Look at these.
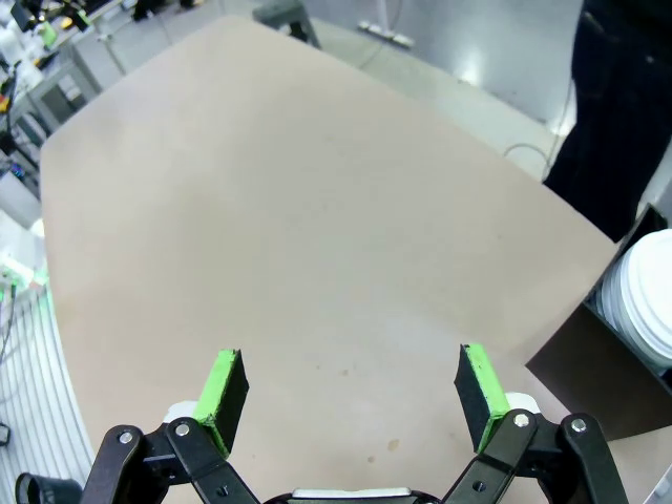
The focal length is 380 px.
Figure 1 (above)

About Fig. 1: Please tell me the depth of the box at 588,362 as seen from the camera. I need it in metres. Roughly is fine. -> 0.22 metres
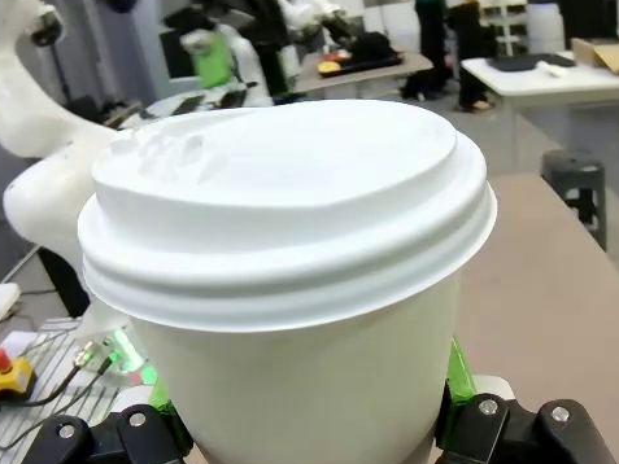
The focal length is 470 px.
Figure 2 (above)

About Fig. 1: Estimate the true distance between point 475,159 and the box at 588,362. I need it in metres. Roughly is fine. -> 0.29 metres
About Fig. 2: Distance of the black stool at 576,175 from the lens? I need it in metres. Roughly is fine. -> 1.75 metres
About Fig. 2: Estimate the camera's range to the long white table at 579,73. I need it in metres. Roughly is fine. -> 1.44 metres
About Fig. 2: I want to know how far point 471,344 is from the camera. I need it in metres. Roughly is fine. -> 0.50 metres
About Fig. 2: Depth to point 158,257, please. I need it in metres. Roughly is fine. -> 0.07 metres
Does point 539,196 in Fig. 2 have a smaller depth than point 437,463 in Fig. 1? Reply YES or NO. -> NO
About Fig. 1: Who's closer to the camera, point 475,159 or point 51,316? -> Point 475,159
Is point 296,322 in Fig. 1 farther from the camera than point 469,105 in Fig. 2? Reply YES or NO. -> NO
